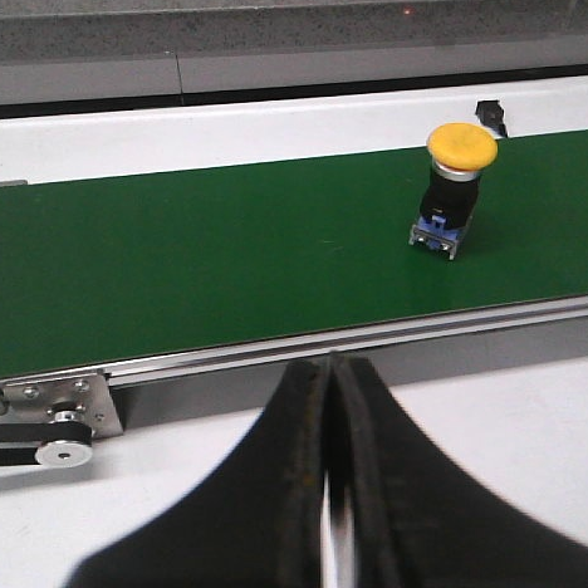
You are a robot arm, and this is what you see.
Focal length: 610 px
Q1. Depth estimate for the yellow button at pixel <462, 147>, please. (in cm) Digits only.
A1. 31.9

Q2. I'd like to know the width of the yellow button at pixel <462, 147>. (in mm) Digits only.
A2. 36

